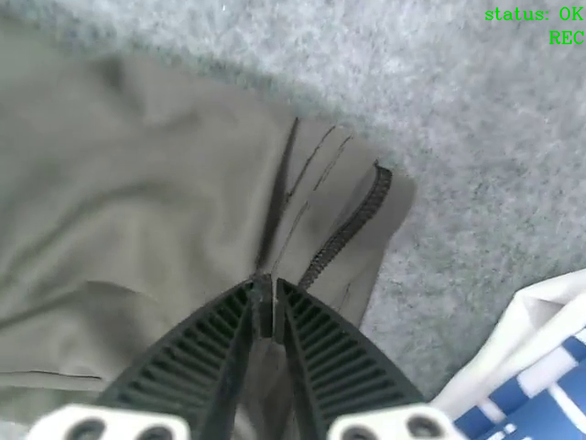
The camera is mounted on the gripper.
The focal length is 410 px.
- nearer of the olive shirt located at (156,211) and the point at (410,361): The olive shirt located at (156,211)
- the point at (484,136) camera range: 16.3cm
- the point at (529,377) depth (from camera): 15.9cm
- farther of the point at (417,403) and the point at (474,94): The point at (474,94)
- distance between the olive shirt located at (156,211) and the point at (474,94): 12.9cm
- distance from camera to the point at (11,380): 16.0cm
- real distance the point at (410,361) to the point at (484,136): 10.2cm
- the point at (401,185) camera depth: 16.6cm
